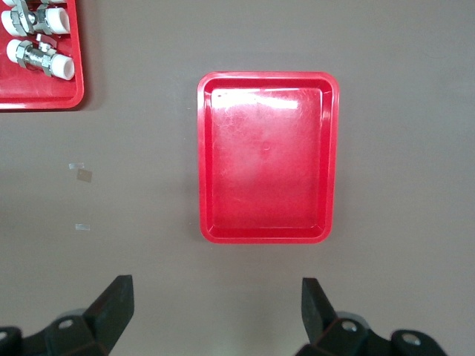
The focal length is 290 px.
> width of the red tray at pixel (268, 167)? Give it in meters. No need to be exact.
I'd say 0.27 meters.
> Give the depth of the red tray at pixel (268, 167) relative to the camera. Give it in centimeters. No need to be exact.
That's 59 centimeters.
